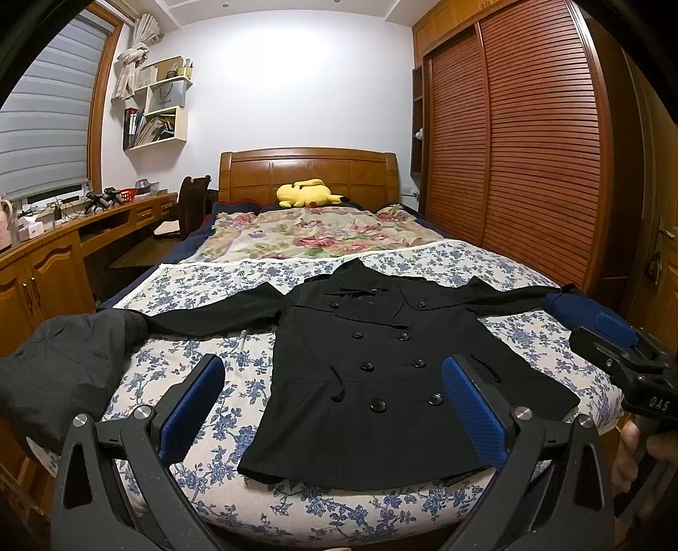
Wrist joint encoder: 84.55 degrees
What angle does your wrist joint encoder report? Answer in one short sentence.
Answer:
My wrist joint encoder reports 84.55 degrees.
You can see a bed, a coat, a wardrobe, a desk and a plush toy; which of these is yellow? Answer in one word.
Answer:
Plush
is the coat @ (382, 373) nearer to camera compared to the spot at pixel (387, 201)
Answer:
yes
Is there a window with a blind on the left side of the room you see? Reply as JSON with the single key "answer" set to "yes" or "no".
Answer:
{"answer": "yes"}
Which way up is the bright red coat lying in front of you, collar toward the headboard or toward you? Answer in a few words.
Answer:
It's black; collar toward the headboard.
